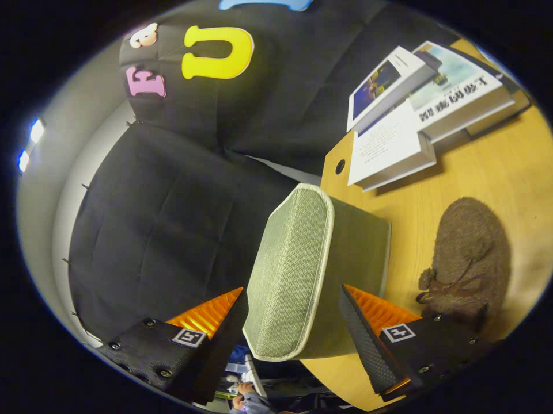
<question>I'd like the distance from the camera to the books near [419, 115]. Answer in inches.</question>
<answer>I'd say 6.6in.</answer>
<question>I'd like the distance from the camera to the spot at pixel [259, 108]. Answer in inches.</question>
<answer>I'd say 27.1in.</answer>
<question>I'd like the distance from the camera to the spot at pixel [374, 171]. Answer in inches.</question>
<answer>I'd say 10.2in.</answer>
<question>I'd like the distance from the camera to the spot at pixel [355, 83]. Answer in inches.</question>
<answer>I'd say 16.4in.</answer>
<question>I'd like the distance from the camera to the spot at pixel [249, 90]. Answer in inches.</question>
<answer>I'd say 23.6in.</answer>
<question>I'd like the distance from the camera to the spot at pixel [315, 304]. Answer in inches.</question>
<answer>I'd say 7.0in.</answer>
